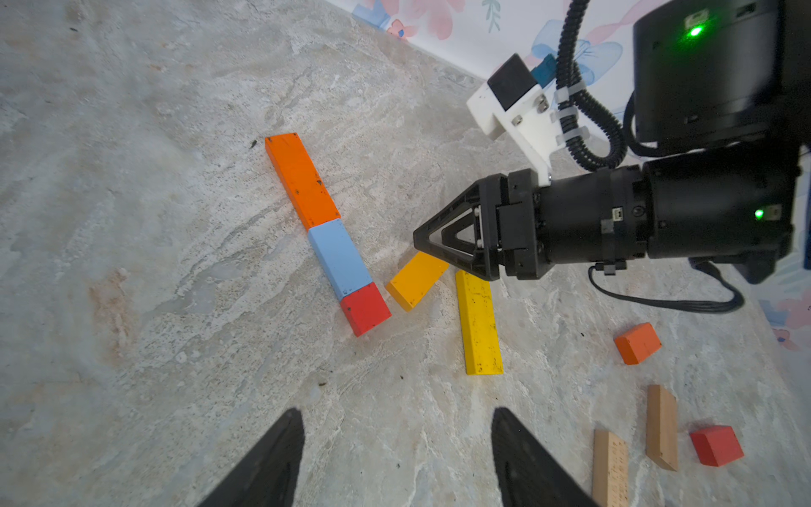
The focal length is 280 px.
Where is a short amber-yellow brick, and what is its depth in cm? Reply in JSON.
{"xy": [416, 281], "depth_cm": 24.8}
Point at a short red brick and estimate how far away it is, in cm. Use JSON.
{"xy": [364, 307], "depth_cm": 22.2}
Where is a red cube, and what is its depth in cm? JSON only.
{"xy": [716, 445], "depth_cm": 31.6}
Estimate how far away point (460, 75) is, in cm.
42.6
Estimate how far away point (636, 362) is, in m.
0.320
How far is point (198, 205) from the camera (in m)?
0.218
